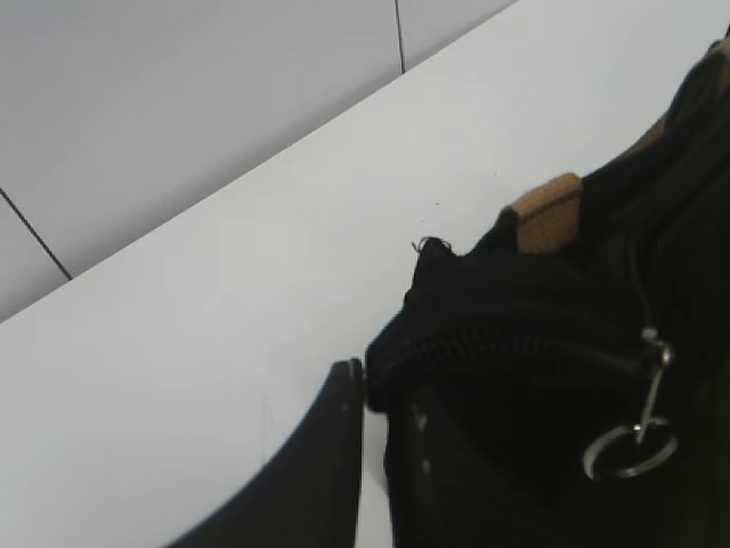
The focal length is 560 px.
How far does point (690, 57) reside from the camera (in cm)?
52.2

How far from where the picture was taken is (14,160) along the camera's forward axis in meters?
0.411

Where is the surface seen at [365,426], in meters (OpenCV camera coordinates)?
(0.000, 0.099, 0.327)

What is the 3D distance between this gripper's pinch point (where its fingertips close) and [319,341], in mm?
256

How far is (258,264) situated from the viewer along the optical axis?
43.5 centimetres

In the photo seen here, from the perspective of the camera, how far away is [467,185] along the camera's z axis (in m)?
0.458

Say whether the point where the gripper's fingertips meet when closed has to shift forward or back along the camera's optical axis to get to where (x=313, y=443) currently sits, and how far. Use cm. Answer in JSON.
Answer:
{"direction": "back", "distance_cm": 3.6}

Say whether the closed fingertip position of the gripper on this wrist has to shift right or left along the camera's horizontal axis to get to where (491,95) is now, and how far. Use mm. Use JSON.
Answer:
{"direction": "right", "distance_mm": 119}

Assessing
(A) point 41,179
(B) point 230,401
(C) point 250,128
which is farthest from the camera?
(C) point 250,128

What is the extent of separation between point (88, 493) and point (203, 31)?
1.171ft

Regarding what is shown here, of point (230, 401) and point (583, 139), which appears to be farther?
point (583, 139)

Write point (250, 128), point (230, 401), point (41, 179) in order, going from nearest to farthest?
point (230, 401)
point (41, 179)
point (250, 128)

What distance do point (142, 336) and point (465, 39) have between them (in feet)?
1.517

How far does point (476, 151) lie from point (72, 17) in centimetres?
32.6

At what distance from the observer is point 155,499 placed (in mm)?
318

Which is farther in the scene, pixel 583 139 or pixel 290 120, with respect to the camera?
pixel 290 120

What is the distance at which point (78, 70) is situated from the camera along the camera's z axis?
42.0cm

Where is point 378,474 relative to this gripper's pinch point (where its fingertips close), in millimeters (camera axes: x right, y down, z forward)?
(5, 87, 186)

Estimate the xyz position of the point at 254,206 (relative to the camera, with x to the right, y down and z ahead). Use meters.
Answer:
(-0.095, -0.043, 0.486)

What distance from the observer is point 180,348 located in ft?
1.278

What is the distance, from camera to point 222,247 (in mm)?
456

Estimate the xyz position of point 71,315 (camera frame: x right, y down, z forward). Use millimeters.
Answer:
(-222, 46, 428)

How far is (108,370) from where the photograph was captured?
1.271ft

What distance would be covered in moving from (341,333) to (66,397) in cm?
18.8

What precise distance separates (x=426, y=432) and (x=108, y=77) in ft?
1.439

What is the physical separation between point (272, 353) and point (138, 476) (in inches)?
4.11
